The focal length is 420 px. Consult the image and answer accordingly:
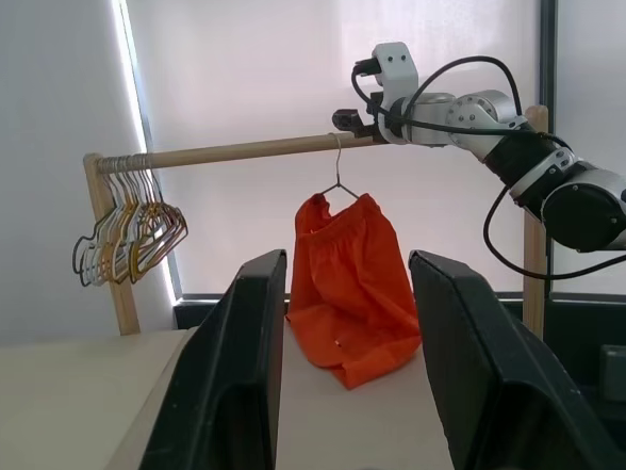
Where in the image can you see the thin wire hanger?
(338, 182)

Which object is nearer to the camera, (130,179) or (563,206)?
(563,206)

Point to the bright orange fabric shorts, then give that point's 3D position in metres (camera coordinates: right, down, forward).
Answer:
[349,288], at (0.058, 0.086, 0.679)

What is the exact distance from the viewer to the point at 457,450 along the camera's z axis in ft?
0.248

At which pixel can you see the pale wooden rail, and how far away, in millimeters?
(233,151), 778 millimeters

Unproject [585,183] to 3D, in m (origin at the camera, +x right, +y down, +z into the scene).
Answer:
(0.232, -0.044, 0.357)

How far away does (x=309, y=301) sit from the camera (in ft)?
2.514

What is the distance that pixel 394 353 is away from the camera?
59.8 cm

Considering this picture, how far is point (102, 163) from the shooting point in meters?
0.752

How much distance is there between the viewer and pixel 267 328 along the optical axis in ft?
0.226

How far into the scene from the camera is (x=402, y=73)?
48.1cm

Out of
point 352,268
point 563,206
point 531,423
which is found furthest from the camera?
point 352,268

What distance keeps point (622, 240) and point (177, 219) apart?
763 mm

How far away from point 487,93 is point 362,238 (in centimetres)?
28.1

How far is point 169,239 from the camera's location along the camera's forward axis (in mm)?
840

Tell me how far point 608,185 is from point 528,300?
1.259 ft

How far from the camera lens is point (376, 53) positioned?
1.608 feet

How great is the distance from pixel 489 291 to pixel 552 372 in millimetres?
17

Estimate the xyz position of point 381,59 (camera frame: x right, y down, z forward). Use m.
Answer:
(0.079, -0.204, 0.487)

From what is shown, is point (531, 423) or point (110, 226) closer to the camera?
point (531, 423)
